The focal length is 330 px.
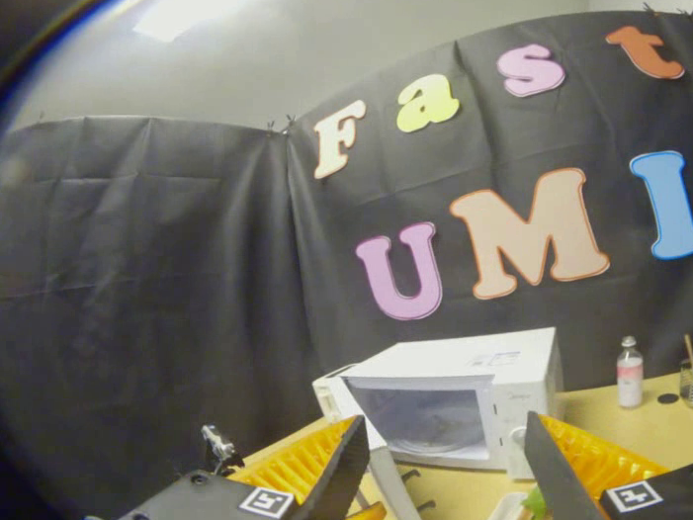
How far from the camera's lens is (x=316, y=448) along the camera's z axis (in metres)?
0.110

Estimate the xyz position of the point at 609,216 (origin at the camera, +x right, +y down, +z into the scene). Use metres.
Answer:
(0.606, -0.140, 0.559)

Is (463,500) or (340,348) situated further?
(340,348)

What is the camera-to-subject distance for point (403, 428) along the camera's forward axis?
25.05 inches

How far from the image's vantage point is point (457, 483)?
16.27 inches

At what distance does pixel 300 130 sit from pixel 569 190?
1.179 m

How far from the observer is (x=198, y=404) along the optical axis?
927mm

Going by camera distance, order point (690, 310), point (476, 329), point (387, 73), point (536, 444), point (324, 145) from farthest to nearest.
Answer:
point (324, 145) → point (387, 73) → point (476, 329) → point (690, 310) → point (536, 444)

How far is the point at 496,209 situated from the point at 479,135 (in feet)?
0.860

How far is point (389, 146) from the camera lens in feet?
3.336

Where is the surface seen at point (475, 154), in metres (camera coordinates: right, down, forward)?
(0.341, -0.349, 0.807)

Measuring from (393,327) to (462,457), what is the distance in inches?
22.52

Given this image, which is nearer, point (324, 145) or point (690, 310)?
point (690, 310)

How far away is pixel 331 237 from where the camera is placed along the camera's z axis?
1.191 metres

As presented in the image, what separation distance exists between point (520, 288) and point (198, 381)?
3.510 feet

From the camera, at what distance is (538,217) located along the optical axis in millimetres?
685

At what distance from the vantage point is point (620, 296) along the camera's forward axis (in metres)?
0.539
